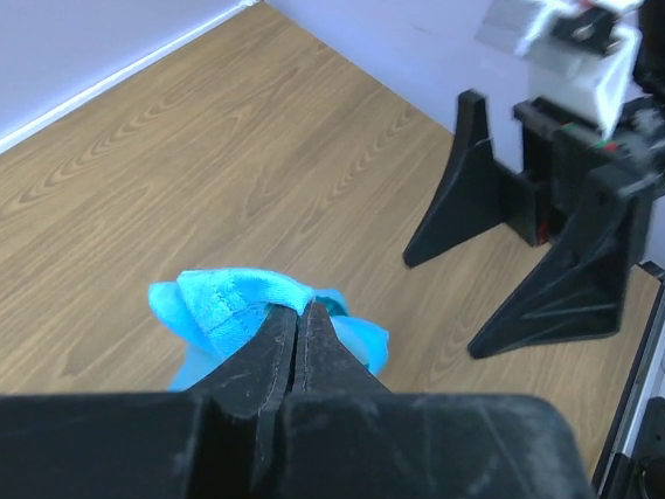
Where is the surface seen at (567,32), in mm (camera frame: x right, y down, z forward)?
(103, -95, 203)

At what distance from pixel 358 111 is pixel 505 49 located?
0.435m

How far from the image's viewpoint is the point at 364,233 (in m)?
0.546

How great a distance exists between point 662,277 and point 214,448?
2.486 feet

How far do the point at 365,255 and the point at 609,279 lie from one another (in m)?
0.320

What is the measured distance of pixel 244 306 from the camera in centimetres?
14.9

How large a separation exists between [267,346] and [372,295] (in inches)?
16.35

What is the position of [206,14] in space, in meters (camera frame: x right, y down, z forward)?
(-0.181, -0.337, 0.653)

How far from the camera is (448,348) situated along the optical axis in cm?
50.1

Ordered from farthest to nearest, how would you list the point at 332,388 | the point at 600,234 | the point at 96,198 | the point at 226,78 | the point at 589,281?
the point at 226,78
the point at 96,198
the point at 589,281
the point at 600,234
the point at 332,388

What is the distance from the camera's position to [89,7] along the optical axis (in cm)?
49.4

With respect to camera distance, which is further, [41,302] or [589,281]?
[41,302]

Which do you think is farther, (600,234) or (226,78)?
(226,78)

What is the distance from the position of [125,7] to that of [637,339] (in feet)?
2.426

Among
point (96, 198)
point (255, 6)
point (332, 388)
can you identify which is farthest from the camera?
point (255, 6)

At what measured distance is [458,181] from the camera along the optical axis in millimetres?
303

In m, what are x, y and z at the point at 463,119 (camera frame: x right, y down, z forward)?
(0.082, -0.081, 0.289)

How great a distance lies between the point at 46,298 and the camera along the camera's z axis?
426mm

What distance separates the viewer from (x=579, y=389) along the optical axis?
51.7 cm

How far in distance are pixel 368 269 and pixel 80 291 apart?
302mm

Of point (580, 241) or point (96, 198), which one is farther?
point (96, 198)

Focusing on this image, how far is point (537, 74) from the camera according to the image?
244mm

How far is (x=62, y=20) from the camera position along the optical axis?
18.74 inches
